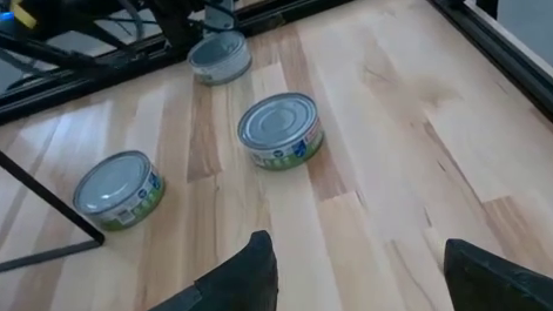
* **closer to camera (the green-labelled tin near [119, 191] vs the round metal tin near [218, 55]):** green-labelled tin
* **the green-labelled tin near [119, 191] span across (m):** 0.079
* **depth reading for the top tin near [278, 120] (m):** 0.392
